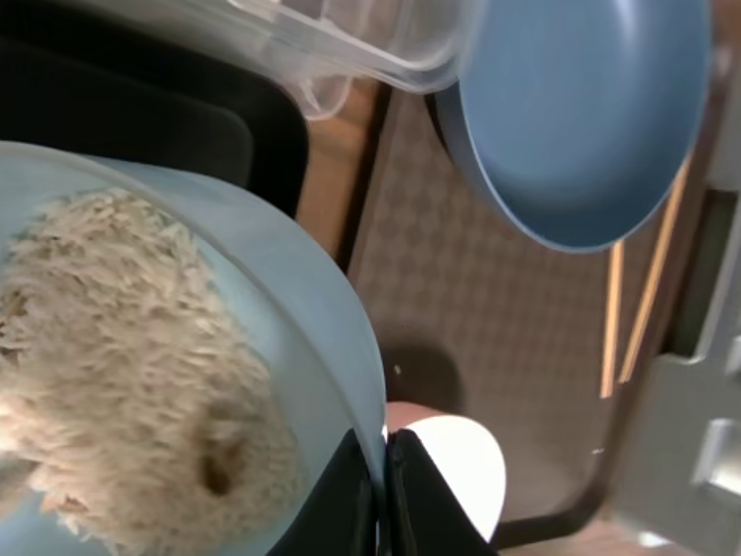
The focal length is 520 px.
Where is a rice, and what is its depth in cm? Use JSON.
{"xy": [112, 390], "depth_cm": 13.3}
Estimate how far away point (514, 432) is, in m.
0.366
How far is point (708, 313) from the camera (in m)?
0.417
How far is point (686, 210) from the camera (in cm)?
42.2
